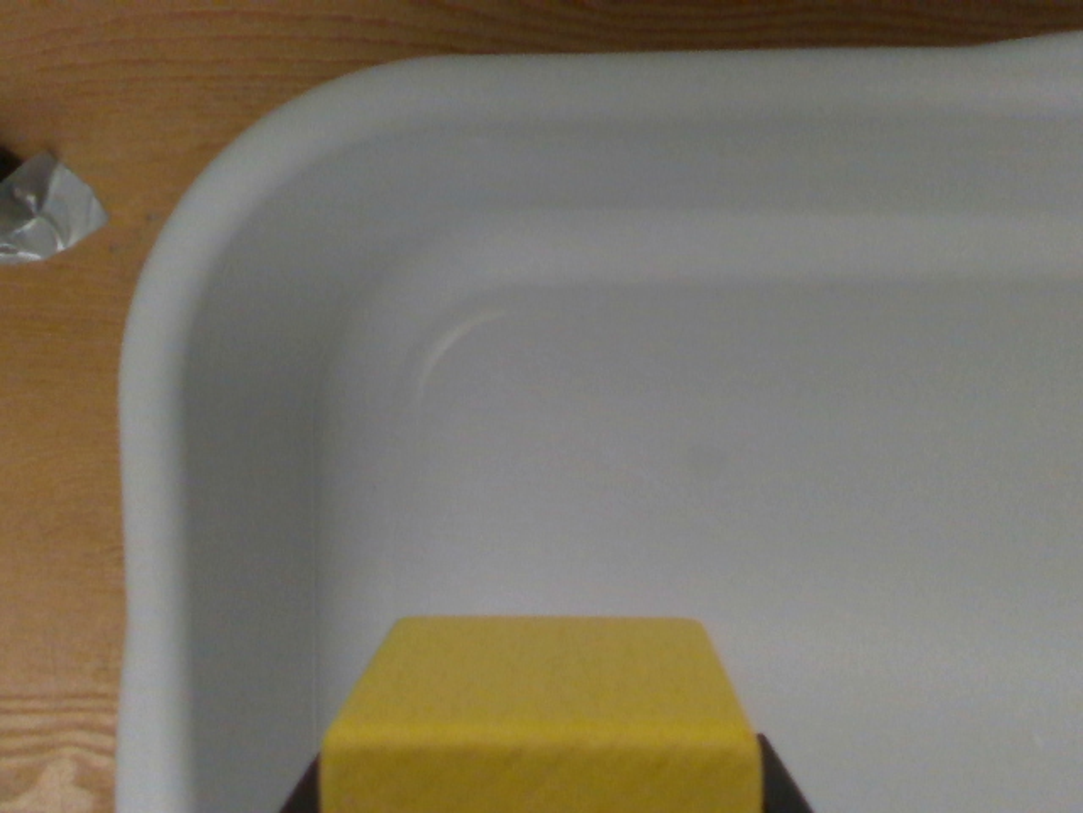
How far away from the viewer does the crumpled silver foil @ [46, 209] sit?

40.2 centimetres

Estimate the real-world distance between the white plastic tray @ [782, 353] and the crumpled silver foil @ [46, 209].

28.6 centimetres

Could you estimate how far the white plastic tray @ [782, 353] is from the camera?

37.9 centimetres

